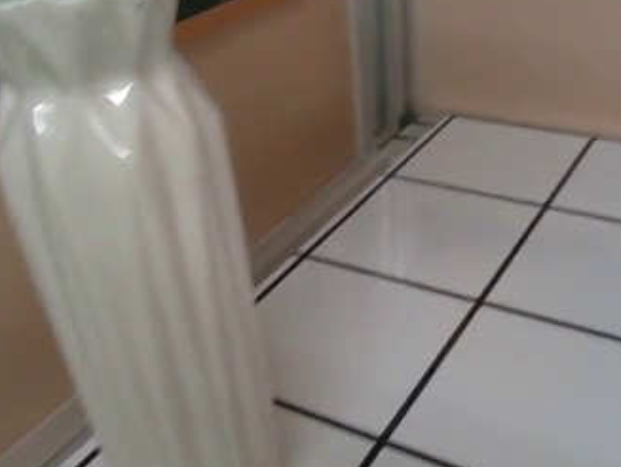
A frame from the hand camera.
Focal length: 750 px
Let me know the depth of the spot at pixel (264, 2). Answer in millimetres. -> 473 millimetres
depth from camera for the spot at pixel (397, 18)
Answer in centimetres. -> 55.7 centimetres
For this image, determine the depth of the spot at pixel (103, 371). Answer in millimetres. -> 210 millimetres
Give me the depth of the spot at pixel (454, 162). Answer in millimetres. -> 482 millimetres
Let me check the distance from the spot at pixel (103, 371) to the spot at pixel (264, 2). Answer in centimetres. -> 31.9 centimetres
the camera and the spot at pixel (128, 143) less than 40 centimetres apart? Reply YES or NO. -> YES
